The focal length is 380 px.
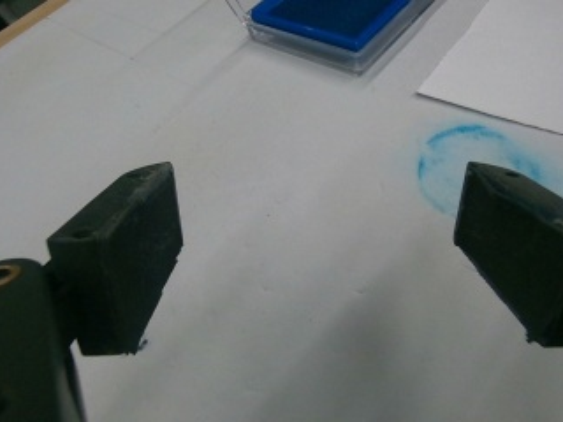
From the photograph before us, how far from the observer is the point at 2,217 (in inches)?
8.45

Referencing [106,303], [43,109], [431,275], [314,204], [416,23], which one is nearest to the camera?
[106,303]

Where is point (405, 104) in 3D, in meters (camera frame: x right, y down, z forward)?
(0.060, -0.051, 0.182)

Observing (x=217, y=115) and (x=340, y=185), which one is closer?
(x=340, y=185)

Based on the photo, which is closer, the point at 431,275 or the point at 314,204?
the point at 431,275

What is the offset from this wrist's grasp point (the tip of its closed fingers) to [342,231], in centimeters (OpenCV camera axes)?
(1.5, 1.3, 4.6)

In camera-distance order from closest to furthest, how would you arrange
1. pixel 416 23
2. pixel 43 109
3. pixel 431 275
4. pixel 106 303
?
pixel 106 303 < pixel 431 275 < pixel 416 23 < pixel 43 109

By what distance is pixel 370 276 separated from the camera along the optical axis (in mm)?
140

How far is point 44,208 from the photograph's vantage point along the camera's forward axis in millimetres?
210

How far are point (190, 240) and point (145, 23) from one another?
21.3cm

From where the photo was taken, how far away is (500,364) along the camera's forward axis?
113mm

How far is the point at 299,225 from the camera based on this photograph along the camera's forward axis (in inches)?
6.31

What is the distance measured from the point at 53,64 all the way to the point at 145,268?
0.950 feet

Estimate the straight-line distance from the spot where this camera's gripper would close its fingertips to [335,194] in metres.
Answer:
0.058

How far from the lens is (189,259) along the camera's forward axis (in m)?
0.166

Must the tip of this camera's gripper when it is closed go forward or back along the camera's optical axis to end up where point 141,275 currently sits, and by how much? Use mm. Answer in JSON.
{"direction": "back", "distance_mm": 22}

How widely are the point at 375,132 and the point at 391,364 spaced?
0.338ft

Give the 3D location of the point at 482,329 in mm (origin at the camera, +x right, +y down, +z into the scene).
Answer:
(65, 39, 120)

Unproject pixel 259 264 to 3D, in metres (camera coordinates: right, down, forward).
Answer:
(-0.009, 0.022, 0.155)

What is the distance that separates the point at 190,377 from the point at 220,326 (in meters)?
0.020

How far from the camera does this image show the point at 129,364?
0.481 ft

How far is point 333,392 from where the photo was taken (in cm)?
12.2

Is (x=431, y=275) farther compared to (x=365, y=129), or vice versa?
(x=365, y=129)

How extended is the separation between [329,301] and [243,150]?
91mm

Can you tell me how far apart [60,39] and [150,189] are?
1.016ft

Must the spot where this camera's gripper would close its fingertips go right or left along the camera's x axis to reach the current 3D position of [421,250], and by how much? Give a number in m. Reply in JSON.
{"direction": "right", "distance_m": 0.042}

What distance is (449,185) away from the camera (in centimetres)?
15.1
